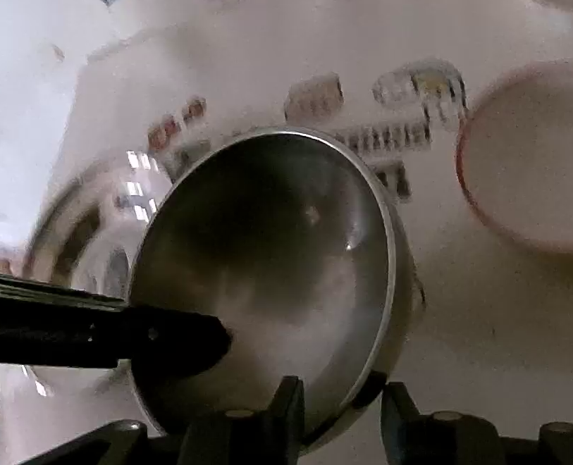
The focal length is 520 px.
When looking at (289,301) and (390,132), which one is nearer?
(289,301)

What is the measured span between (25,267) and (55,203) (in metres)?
0.054

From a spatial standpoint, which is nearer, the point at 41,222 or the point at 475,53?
the point at 475,53

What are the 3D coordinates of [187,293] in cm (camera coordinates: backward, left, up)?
(-20.5, 4.0, -2.4)

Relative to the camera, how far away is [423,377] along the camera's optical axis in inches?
8.79

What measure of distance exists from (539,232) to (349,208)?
101 mm

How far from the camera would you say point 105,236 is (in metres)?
0.361

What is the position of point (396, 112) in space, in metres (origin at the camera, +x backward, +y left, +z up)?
(-0.289, -0.062, 0.069)

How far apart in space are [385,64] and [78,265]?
0.254 metres

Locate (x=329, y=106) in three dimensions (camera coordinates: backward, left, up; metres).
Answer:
(-0.316, -0.026, 0.078)

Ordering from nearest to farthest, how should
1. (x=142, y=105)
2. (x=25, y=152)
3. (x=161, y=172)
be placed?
(x=161, y=172)
(x=142, y=105)
(x=25, y=152)

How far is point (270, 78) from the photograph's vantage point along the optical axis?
1.159 feet

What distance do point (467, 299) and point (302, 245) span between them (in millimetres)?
87

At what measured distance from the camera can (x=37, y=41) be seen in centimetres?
49.0

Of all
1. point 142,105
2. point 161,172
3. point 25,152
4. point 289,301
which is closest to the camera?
point 289,301

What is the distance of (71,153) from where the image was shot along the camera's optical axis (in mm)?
456

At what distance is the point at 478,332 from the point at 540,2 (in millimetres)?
172

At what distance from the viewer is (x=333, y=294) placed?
18.1 cm

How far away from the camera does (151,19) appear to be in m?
0.452

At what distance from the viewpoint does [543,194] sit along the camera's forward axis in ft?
0.741

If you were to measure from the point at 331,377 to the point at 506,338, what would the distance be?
0.093 m

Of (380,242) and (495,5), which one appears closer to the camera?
(380,242)

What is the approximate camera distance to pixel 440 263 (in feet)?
0.790
